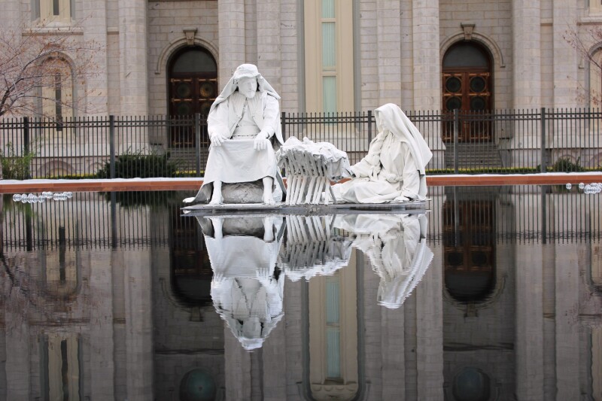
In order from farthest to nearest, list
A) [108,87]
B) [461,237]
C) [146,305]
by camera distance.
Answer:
[108,87] → [461,237] → [146,305]

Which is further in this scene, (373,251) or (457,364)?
(373,251)

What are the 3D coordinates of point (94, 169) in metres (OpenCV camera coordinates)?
(-7.23, -1.08, 35.12)

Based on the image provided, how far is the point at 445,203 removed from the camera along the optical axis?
19047 mm

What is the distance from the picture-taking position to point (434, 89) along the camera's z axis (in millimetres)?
34906

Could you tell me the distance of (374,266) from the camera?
888cm

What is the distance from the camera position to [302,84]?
35.8 m

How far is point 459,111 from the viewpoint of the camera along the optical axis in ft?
128

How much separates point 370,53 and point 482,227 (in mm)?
22834

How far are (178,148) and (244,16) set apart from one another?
5.74 meters

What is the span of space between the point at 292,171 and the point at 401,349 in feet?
36.0

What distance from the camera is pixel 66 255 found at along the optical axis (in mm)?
10578

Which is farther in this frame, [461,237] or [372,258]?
[461,237]

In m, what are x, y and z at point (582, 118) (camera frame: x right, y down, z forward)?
(9.05, -2.64, 32.31)

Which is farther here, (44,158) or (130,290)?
(44,158)

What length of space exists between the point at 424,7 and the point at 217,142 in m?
20.2

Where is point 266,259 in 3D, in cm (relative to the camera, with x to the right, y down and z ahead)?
(-33, 55, 948)

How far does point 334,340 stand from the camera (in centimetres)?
597

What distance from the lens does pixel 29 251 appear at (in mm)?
11031

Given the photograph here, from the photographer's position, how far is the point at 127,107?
1399 inches

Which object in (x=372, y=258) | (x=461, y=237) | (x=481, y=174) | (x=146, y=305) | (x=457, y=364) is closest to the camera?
(x=457, y=364)

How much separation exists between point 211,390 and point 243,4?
31.5 m

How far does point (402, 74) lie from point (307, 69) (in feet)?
11.1
